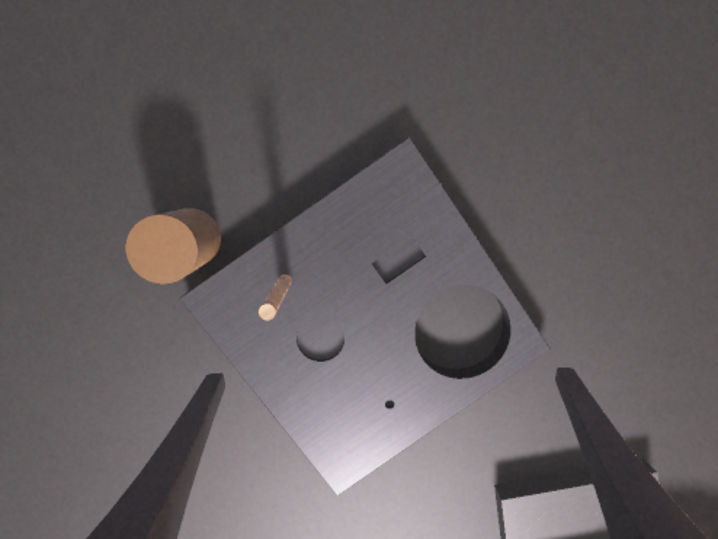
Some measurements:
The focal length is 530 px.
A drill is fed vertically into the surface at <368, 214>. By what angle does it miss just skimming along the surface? 90 deg.
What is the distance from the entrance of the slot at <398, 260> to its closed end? 4 millimeters.
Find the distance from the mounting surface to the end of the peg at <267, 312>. 60 millimeters.
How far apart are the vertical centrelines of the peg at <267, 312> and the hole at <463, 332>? 94 millimeters.
